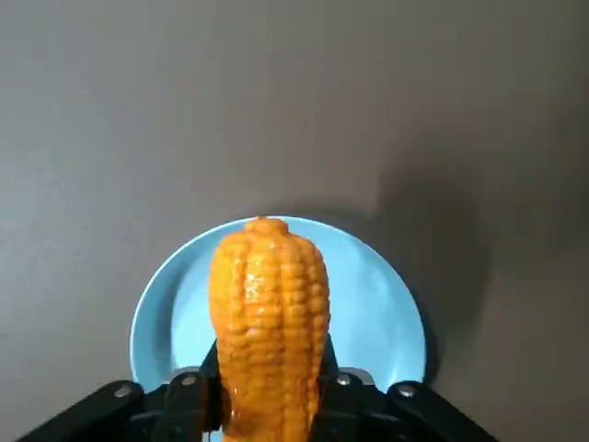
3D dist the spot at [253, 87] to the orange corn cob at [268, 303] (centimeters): 14
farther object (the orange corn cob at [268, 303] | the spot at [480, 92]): spot at [480, 92]
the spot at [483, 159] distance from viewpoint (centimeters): 21
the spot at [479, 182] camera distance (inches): 8
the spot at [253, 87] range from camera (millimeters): 207
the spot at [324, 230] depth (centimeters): 21
